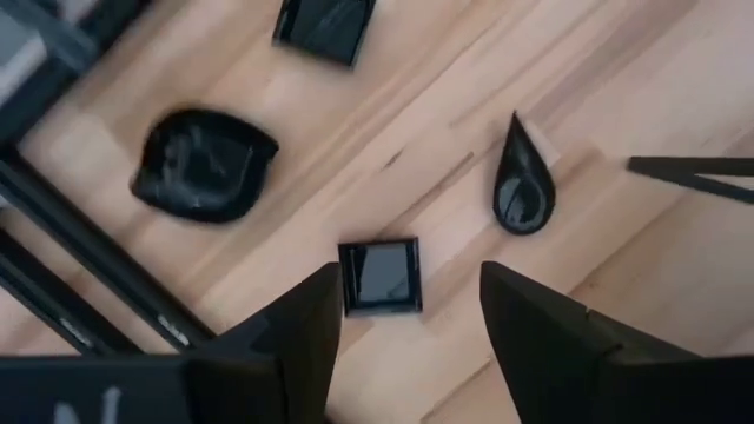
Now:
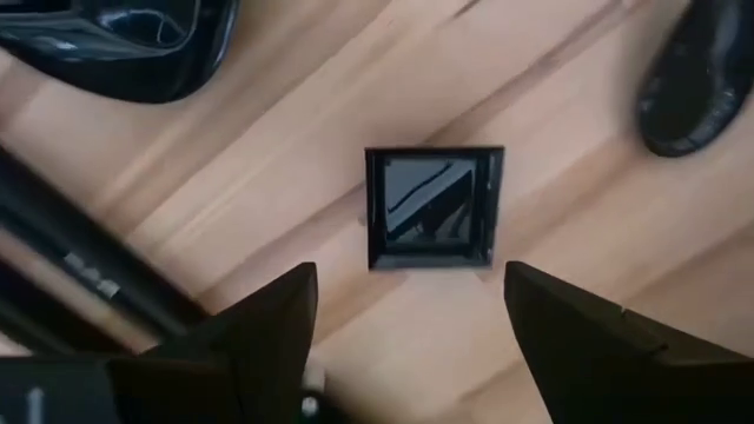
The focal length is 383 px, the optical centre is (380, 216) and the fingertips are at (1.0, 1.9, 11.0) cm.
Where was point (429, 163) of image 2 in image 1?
[378, 249]
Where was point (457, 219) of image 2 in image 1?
[400, 283]
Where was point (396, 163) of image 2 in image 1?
[358, 251]
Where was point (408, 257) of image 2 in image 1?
[371, 309]
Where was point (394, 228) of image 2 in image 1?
[360, 291]
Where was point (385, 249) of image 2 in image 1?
[355, 304]
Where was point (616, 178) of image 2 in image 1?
[495, 250]
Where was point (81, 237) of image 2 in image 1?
[166, 305]
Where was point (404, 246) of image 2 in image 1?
[368, 302]
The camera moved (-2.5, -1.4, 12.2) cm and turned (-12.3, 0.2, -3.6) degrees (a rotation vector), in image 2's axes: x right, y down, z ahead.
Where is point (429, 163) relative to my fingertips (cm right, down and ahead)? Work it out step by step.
In image 1: (378, 249)
Lens distortion: small
With the camera's turn undone = (378, 249) rotated by (12.3, -0.2, 3.6) degrees = (377, 166)
Parallax in x = 377 - 429 = -52 px
Pixels from centre = 377 - 380 = -3 px
Depth = (focal length * move right - pixels from centre * move ahead) / parallax = (383 * (-2.5) - (-3) * 12.2) / (-52) = (-957.5 - (-36.6)) / (-52) = -920.9 / (-52) = 17.7 cm
Right of the camera = (x - centre x) * depth / focal length = (429 - 380) * 17.7 / 383 = 2.3 cm
Down from the camera = (y - centre y) * depth / focal length = (163 - 216) * 17.7 / 383 = -2.4 cm
Offset = (right, down, depth) - fingertips = (2.3, -2.4, 17.7) - (1.0, 1.9, 11.0) = (1.3, -4.3, 6.7) cm
Between the fingers? no
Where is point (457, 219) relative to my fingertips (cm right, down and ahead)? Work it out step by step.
In image 1: (400, 283)
Lens distortion: small
With the camera's turn undone = (400, 283) rotated by (12.3, -0.2, 3.6) degrees = (397, 201)
Parallax in x = 397 - 457 = -60 px
Pixels from centre = 397 - 380 = 17 px
Depth = (focal length * move right - pixels from centre * move ahead) / parallax = (383 * (-2.5) - 17 * 12.2) / (-60) = (-957.5 - 207.4) / (-60) = -1164.9 / (-60) = 19.4 cm
Right of the camera = (x - centre x) * depth / focal length = (457 - 380) * 19.4 / 383 = 3.9 cm
Down from the camera = (y - centre y) * depth / focal length = (219 - 216) * 19.4 / 383 = 0.2 cm
Offset = (right, down, depth) - fingertips = (3.9, 0.2, 19.4) - (1.0, 1.9, 11.0) = (2.9, -1.7, 8.4) cm
Between the fingers? no
